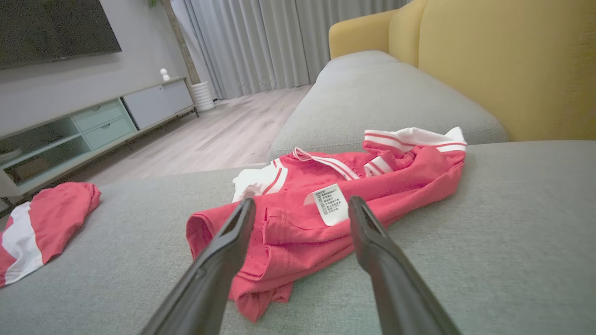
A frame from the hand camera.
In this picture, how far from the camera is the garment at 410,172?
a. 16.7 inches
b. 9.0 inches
b.
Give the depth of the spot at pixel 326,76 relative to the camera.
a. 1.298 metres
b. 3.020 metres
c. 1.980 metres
a.
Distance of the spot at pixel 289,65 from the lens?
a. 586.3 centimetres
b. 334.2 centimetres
b.
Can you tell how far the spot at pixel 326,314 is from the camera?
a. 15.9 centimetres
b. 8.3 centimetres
a.
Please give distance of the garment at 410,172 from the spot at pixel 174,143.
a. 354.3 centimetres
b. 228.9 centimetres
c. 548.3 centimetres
b.
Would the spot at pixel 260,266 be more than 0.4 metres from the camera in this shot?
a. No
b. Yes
a.
